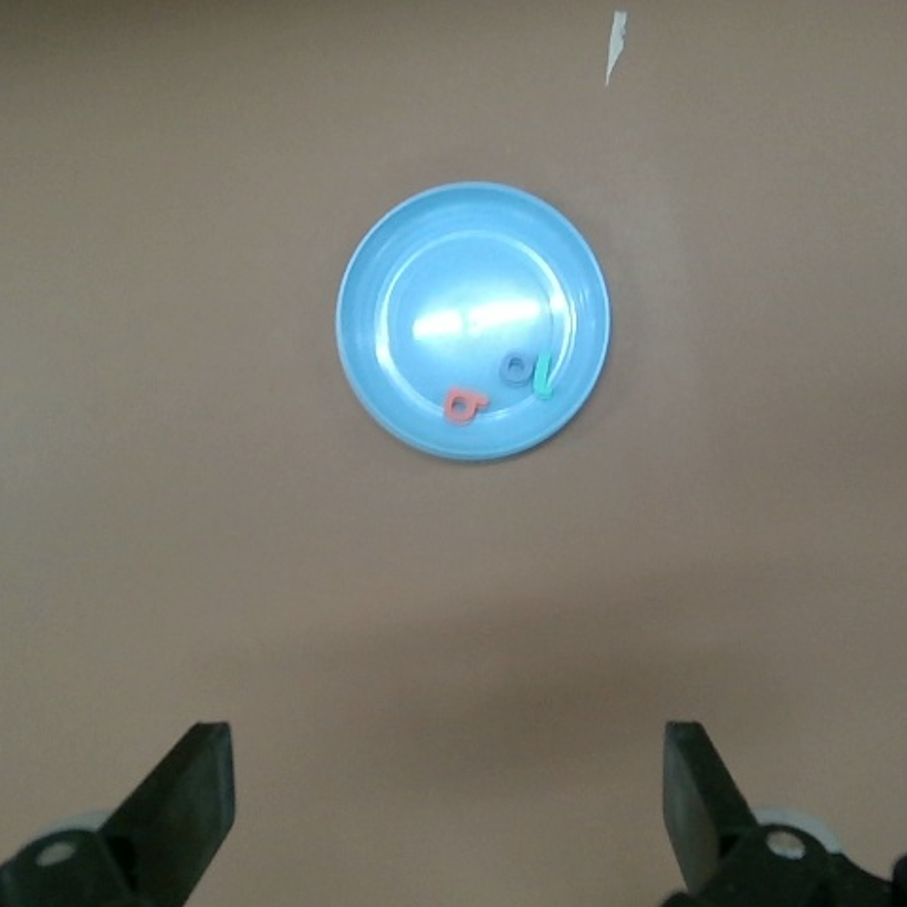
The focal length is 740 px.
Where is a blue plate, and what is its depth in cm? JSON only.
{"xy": [435, 284], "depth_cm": 54.4}
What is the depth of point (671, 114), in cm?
53.9
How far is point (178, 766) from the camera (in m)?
0.130
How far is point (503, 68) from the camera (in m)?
0.539
